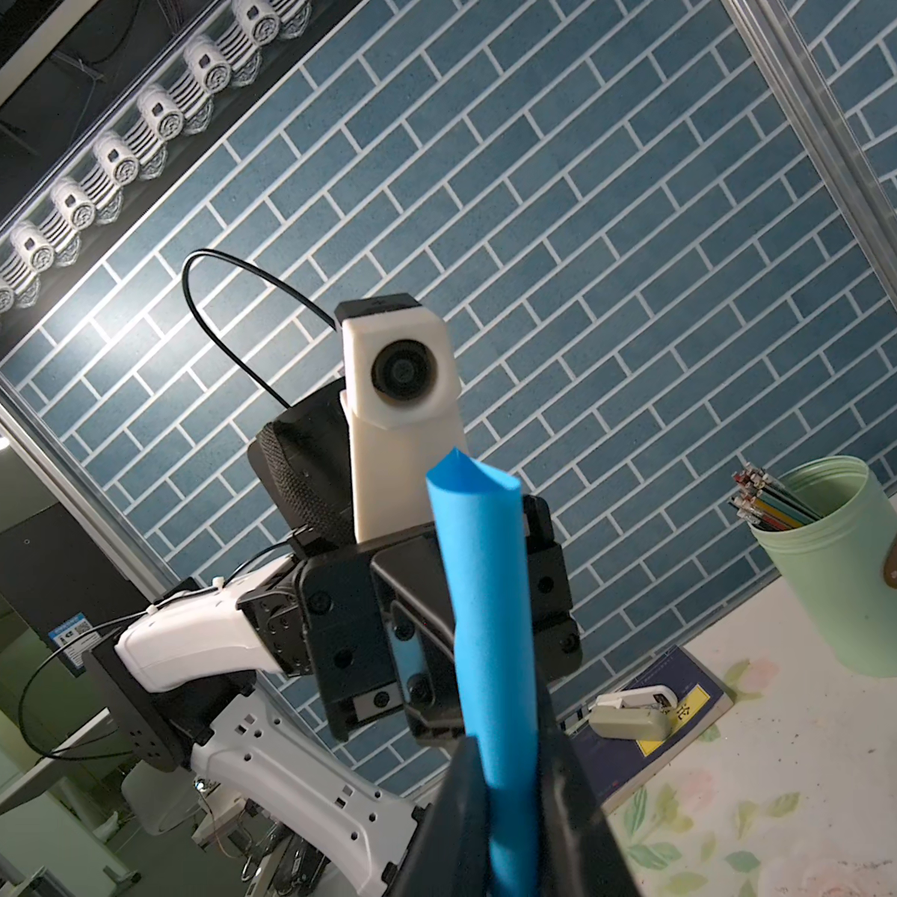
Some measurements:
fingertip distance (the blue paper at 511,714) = 0.025 m.
